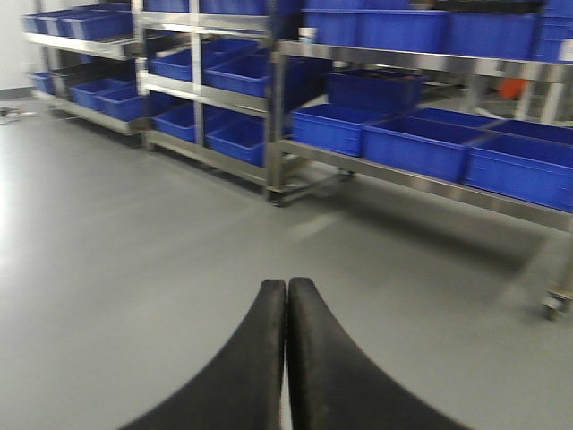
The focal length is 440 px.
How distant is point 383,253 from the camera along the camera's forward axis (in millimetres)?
2080

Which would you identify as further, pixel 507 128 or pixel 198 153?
pixel 198 153

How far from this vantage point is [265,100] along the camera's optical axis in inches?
95.77

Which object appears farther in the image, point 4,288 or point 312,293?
point 4,288

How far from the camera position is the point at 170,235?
2161 mm

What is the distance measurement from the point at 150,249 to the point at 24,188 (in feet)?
3.834

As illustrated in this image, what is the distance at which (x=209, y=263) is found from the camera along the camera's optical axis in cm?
191.9

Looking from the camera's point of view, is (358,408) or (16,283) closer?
(358,408)

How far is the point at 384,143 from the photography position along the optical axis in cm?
203.7

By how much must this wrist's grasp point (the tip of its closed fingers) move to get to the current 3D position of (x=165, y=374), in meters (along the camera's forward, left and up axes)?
(1.203, 0.359, -0.478)

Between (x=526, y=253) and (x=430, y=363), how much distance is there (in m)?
1.017

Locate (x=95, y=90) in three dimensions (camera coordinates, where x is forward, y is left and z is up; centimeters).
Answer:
(403.0, 172.9, 102.7)

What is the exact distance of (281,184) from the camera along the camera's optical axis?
2.528 metres

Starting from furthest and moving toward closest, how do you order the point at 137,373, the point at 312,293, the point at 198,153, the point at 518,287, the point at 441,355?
1. the point at 198,153
2. the point at 518,287
3. the point at 441,355
4. the point at 137,373
5. the point at 312,293

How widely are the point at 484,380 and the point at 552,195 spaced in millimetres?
729

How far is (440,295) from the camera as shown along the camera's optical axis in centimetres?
177.9

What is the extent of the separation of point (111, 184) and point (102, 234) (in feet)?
2.255

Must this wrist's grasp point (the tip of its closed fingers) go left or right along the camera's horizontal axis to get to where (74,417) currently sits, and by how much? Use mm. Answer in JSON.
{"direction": "left", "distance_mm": 549}

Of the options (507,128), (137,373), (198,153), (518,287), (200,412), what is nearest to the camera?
(200,412)

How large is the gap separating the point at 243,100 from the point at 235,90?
0.099 metres

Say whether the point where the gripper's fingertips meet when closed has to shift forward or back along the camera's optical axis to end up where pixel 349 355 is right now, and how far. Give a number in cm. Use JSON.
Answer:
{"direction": "back", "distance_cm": 3.9}

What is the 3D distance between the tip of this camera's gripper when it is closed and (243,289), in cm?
167.0

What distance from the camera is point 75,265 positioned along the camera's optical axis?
1.870 meters

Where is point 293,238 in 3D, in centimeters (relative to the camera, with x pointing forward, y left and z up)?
(217.7, -3.4, -17.6)

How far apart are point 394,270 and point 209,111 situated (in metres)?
1.686

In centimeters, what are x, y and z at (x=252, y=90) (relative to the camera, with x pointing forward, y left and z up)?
(249.8, 19.3, 63.9)

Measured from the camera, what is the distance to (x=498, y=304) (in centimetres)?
173.9
